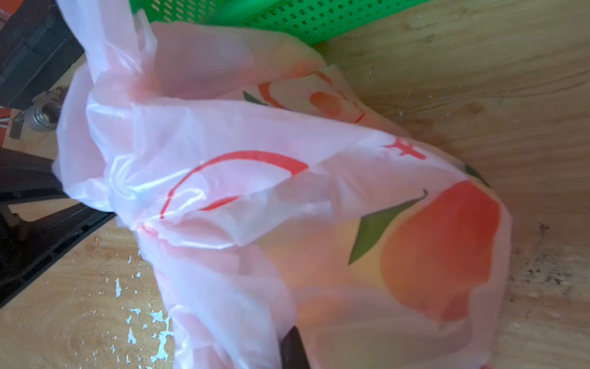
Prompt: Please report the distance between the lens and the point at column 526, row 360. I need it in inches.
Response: 6.5 in

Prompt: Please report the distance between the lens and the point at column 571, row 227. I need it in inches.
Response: 6.6 in

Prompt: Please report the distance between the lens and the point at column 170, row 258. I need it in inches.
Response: 3.6 in

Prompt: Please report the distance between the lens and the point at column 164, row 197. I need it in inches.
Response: 3.7 in

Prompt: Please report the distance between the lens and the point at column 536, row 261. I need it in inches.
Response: 6.7 in

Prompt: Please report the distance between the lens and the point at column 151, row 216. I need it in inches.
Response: 3.7 in

